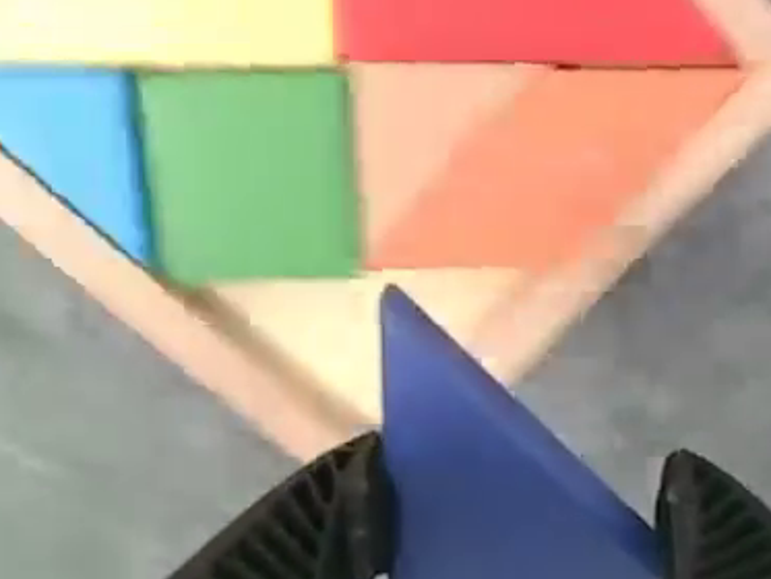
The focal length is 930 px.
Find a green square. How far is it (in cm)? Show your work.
Position in the image: (244, 147)
Edges: (148, 180), (354, 168)
Span in the image = √((354 - 148)² + (180 - 168)²) = 206 px
Real span ≈ 3.6 cm
Depth = focal length · real span / span in the image = 930 · 3.6 / 206 = 16.3 cm
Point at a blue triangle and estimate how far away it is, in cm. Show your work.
Position in the image: (60, 118)
Edges: (31, 171), (116, 70)
Span in the image = √((116 - 31)² + (171 - 70)²) = 132 px
Real span ≈ 2.4 cm
Depth = focal length · real span / span in the image = 930 · 2.4 / 132 = 16.9 cm
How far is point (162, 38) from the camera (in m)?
0.16
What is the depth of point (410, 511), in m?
0.12
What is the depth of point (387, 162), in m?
0.17
